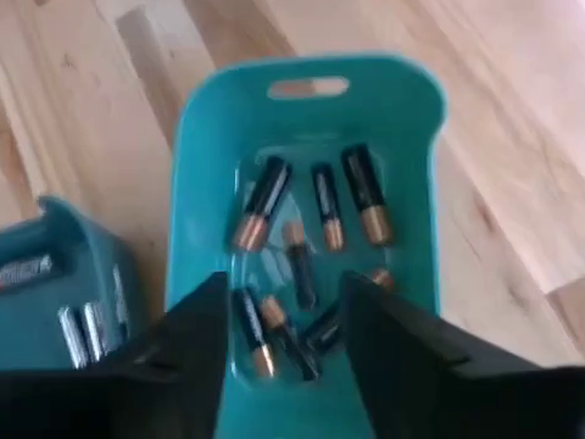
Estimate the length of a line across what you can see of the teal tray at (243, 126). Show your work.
Real size ~ 12.1 cm
Edges: (300, 326), (310, 59)
Size in pixels = sqrt((310 - 300)**2 + (326 - 59)**2) = 267 px
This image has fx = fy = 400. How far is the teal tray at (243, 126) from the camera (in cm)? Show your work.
Distance = focal length * real size / size in pixels = 400 * 12.1 / 267 = 18.1 cm
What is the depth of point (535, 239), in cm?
18.5
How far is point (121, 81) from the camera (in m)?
0.24
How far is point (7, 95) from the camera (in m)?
0.25
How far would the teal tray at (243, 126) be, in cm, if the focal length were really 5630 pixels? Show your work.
Distance = focal length * real size / size in pixels = 5630 * 12.1 / 267 = 255.1 cm
